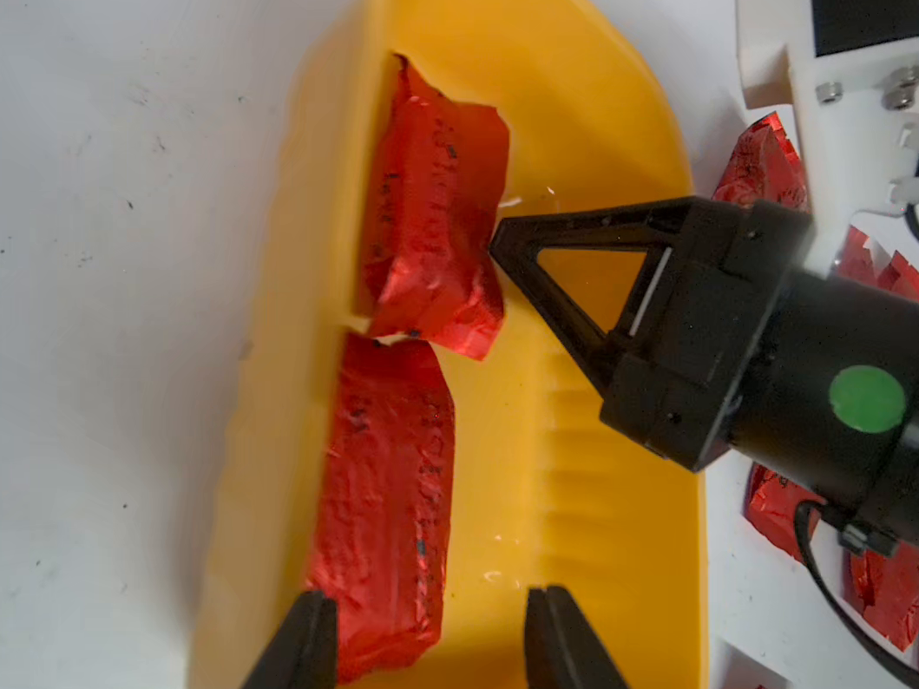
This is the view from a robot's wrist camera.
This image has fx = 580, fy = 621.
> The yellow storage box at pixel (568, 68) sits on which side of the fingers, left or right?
Relative to my fingers, the yellow storage box at pixel (568, 68) is on my right.
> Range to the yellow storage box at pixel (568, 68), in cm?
By my estimate, the yellow storage box at pixel (568, 68) is 22.6 cm from the camera.
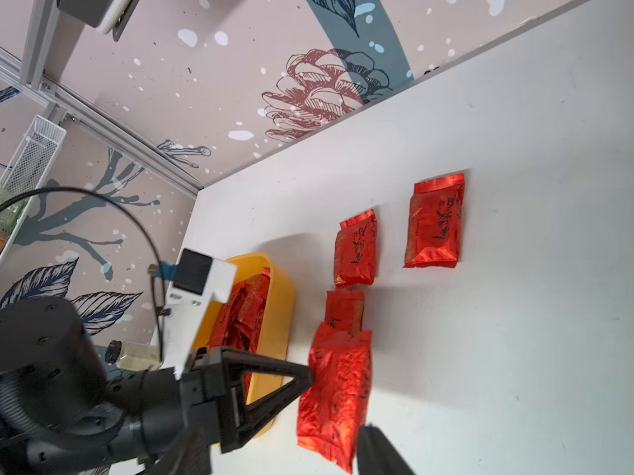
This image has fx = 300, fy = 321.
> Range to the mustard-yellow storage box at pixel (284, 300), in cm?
By my estimate, the mustard-yellow storage box at pixel (284, 300) is 42.6 cm from the camera.
